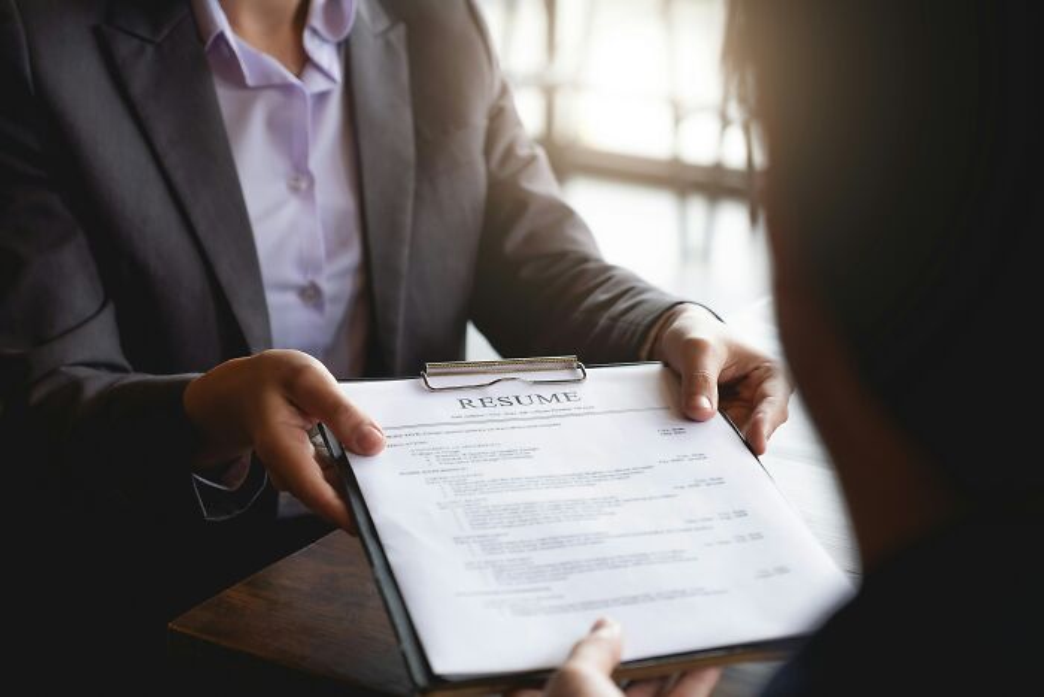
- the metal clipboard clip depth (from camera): 91.0 cm
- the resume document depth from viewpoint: 79.1 cm
